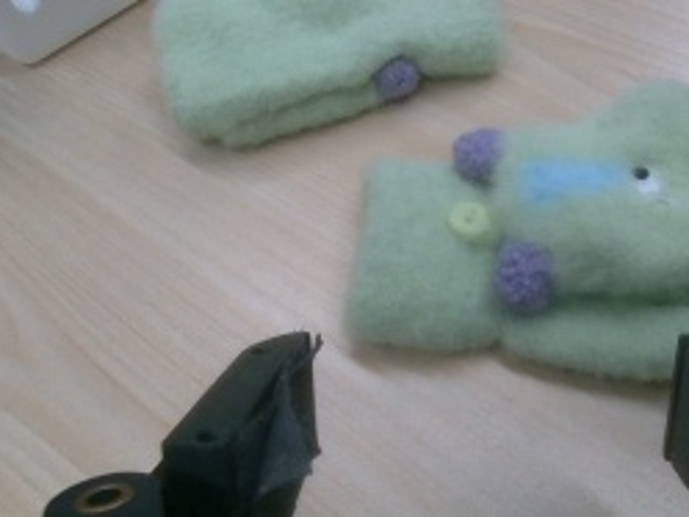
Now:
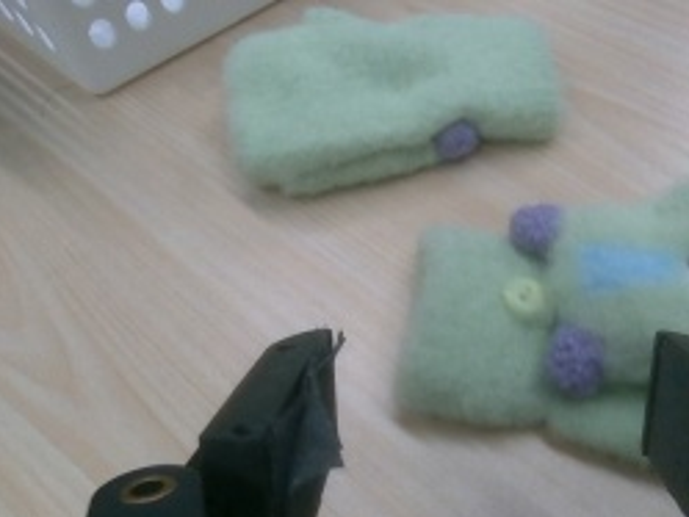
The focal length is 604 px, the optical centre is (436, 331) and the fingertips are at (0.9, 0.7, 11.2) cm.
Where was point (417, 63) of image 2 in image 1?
[350, 3]
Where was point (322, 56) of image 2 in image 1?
[252, 3]
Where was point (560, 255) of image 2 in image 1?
[503, 175]
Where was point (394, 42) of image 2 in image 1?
out of view
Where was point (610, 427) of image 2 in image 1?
[563, 340]
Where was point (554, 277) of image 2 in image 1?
[498, 197]
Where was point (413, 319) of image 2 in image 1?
[359, 251]
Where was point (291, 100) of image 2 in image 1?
[224, 48]
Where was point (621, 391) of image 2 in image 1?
[572, 302]
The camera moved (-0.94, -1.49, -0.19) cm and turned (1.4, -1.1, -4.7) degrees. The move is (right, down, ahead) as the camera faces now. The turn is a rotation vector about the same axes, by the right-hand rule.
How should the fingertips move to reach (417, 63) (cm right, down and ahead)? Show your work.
In image 1: (350, 3)
Lens distortion: small
With the camera's turn undone = (350, 3) rotated by (-1.4, 1.1, 4.7) degrees = (389, 17)
Shift in y = 17 - 63 = -46 px
Pixels from centre = 17 - 331 = -314 px
Depth = (focal length × move down - pixels from centre × move ahead) / shift = (604 × (-1.49) - (-314) × (-0.19)) / (-46) = (-899.96 - 59.66) / (-46) = -959.62 / (-46) = 20.9 cm
Right of the camera = (x - centre x) × depth / focal length = (417 - 436) × 20.9 / 604 = -0.7 cm
Down from the camera = (y - centre y) × depth / focal length = (63 - 331) × 20.9 / 604 = -9.3 cm
From the fingertips = (right, down, depth) - fingertips = (-0.7, -9.3, 20.9) - (0.9, 0.7, 11.2) = (-1.6, -10.0, 9.7) cm
Would the fingertips close on that exact spot? no
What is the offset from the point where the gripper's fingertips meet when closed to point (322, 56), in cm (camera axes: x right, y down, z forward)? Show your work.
In image 1: (252, 3)
Lens distortion: small
With the camera's turn undone = (252, 3) rotated by (-1.4, 1.1, 4.7) degrees = (293, 10)
Shift in y = 10 - 56 = -46 px
Pixels from centre = 10 - 331 = -321 px
Depth = (focal length × move down - pixels from centre × move ahead) / shift = (604 × (-1.49) - (-321) × (-0.19)) / (-46) = (-899.96 - 60.99) / (-46) = -960.95 / (-46) = 20.9 cm
Right of the camera = (x - centre x) × depth / focal length = (322 - 436) × 20.9 / 604 = -3.9 cm
Down from the camera = (y - centre y) × depth / focal length = (56 - 331) × 20.9 / 604 = -9.5 cm
From the fingertips = (right, down, depth) - fingertips = (-3.9, -9.5, 20.9) - (0.9, 0.7, 11.2) = (-4.8, -10.2, 9.7) cm
Would the fingertips close on that exact spot? no
